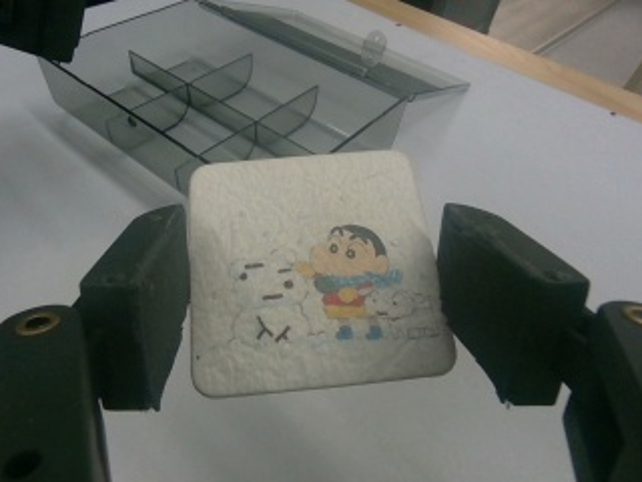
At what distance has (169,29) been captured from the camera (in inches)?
11.92

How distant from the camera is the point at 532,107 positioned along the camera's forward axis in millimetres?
350

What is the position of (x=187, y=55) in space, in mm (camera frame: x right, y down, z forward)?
(-103, -143, 328)

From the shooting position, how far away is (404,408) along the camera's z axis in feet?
0.579

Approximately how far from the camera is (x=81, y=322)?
0.062m

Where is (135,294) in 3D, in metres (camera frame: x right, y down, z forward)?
(-0.028, 0.008, 0.062)

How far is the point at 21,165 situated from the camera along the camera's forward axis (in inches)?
9.32

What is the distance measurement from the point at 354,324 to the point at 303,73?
0.785 feet

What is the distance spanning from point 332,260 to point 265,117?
0.606 ft

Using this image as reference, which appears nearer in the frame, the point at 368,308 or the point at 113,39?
the point at 368,308

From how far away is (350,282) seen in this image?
88mm

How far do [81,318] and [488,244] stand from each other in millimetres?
68

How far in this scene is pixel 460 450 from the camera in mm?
169

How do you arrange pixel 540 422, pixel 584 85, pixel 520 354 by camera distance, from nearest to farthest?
pixel 520 354 < pixel 540 422 < pixel 584 85

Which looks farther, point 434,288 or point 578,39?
point 578,39

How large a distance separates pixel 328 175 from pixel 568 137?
29.3 cm

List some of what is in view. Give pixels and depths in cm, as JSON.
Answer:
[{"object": "white square coaster", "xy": [313, 272], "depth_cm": 8.9}]

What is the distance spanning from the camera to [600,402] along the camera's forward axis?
65 millimetres
